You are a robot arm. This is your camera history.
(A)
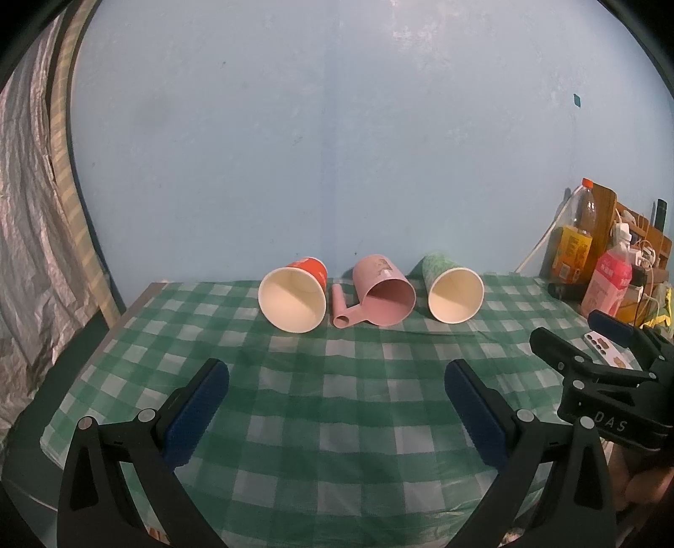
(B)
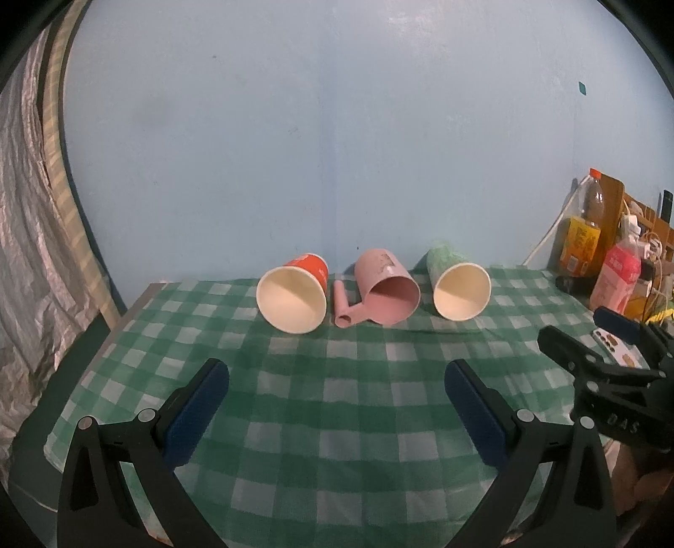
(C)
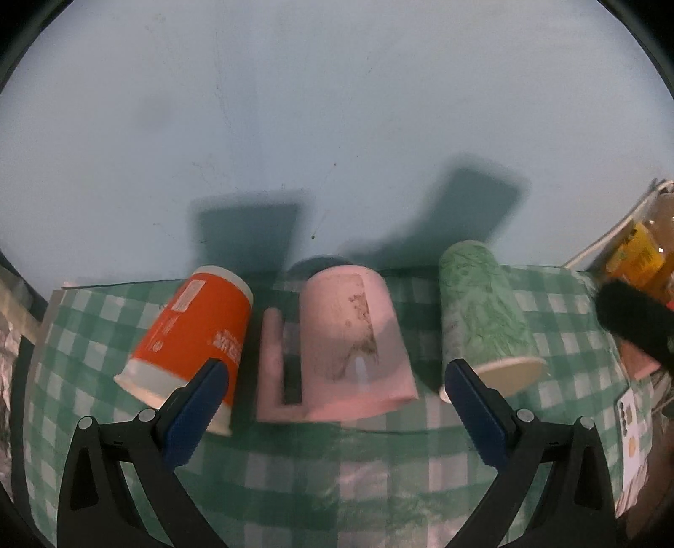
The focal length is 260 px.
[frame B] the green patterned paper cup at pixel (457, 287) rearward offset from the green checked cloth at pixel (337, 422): 15.8 centimeters
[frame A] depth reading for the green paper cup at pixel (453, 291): 39.0 centimeters
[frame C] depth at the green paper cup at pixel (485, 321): 15.0 centimeters
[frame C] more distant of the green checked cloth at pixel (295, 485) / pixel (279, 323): pixel (279, 323)
